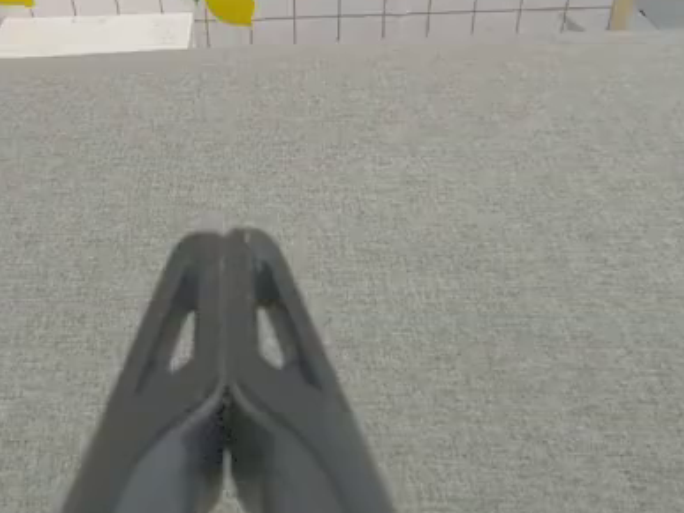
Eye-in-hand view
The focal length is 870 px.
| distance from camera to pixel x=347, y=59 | 431 millimetres |
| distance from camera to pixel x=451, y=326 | 283 millimetres |
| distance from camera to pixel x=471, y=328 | 283 millimetres |
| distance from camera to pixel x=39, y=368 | 262 millimetres |
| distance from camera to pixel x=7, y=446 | 242 millimetres |
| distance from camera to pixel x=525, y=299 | 294 millimetres |
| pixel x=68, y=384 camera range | 259 millimetres |
